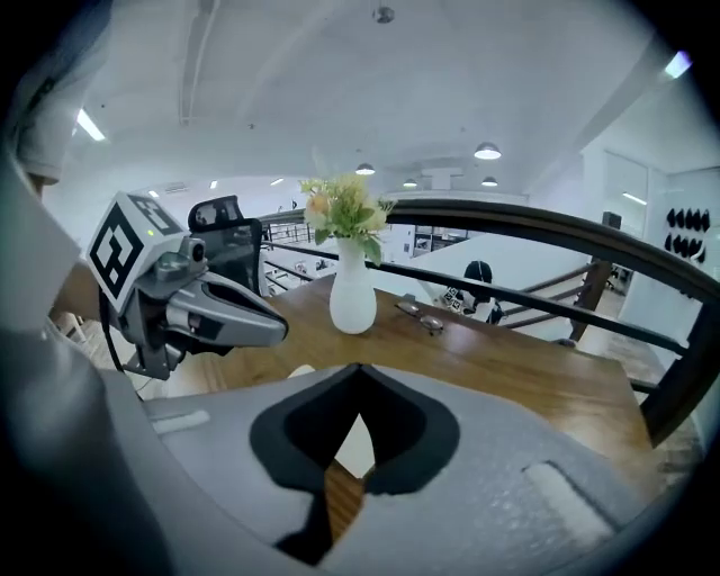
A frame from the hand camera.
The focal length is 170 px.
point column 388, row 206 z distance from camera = 0.29 m
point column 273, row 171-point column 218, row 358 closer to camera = point column 218, row 358
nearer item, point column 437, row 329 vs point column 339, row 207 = point column 339, row 207
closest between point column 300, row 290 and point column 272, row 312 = point column 272, row 312
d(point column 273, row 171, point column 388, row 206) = 5.10 m
